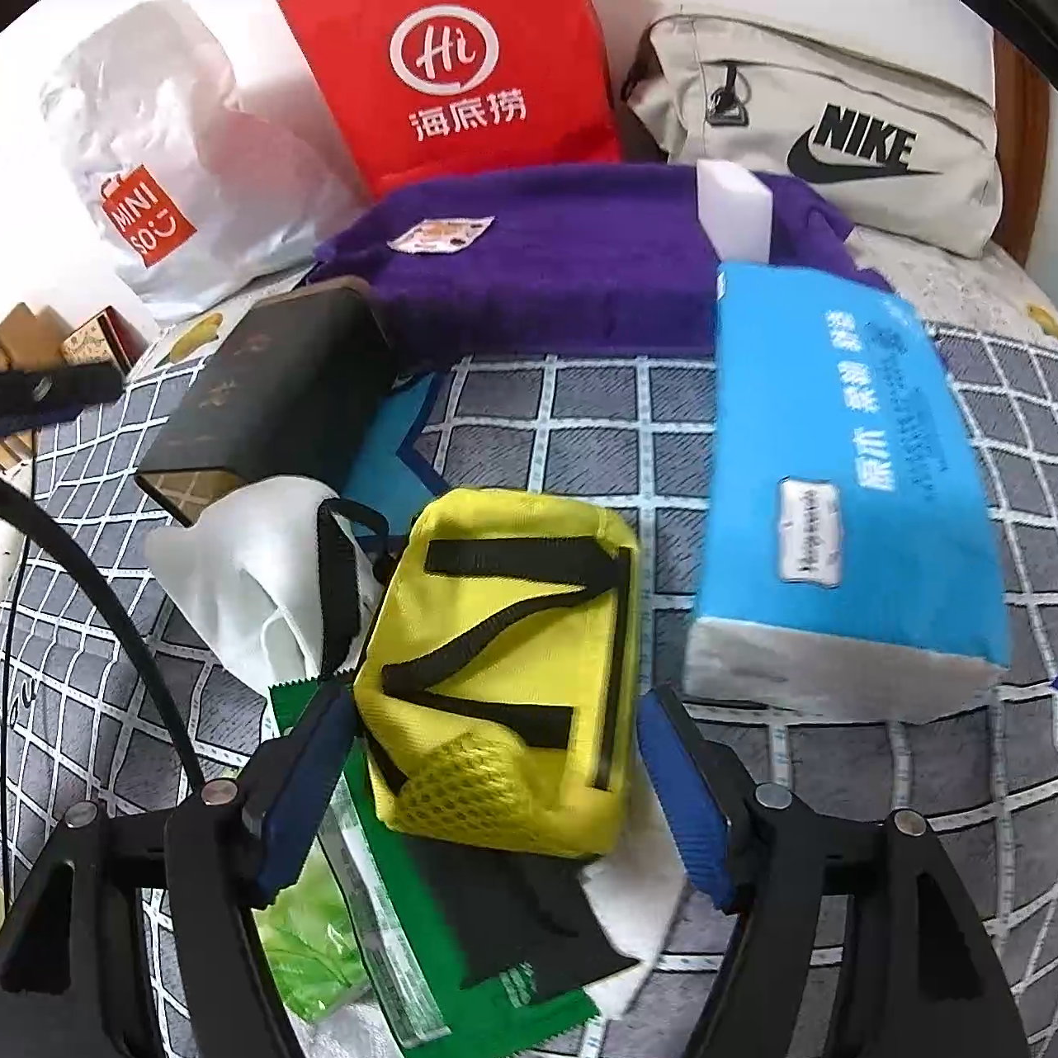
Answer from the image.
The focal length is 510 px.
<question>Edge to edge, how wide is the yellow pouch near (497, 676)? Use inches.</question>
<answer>The yellow pouch near (497, 676): about 2.7 inches.</answer>
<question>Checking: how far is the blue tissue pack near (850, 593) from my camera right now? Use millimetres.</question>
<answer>Looks like 90 millimetres.</answer>
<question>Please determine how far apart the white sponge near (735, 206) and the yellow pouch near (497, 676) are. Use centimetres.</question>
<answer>The distance is about 27.8 centimetres.</answer>
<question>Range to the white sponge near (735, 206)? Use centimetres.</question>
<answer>21.0 centimetres or so.</answer>
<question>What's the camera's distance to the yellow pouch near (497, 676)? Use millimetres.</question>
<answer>The yellow pouch near (497, 676) sits about 125 millimetres away.</answer>
